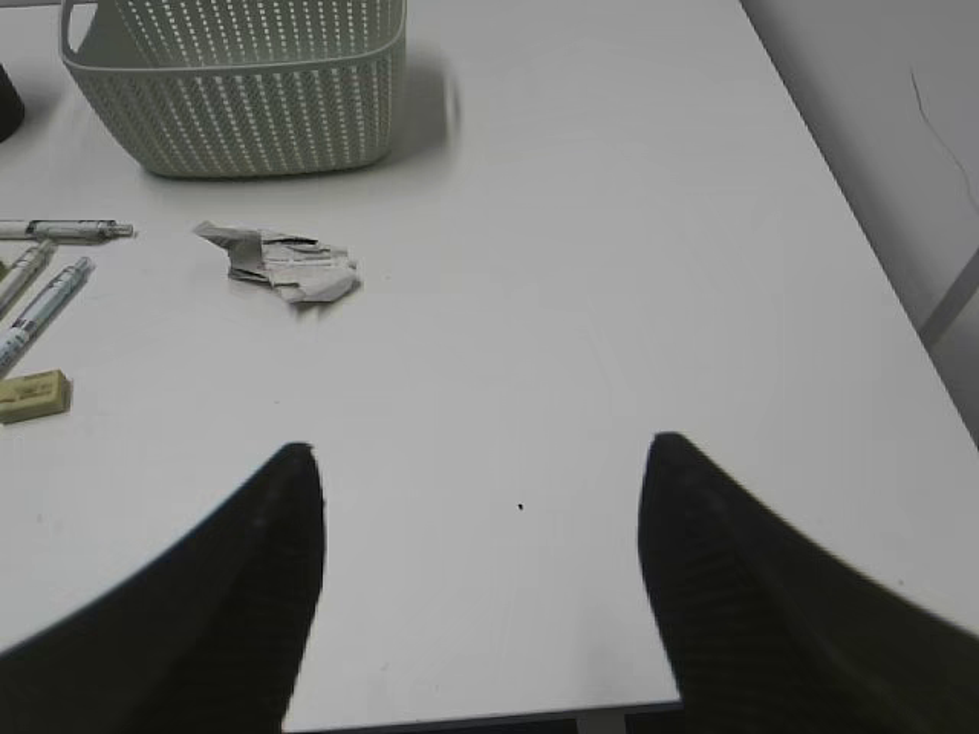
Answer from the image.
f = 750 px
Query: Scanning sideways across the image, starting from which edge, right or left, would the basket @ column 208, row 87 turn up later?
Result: right
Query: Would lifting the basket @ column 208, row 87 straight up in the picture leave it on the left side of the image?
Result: yes
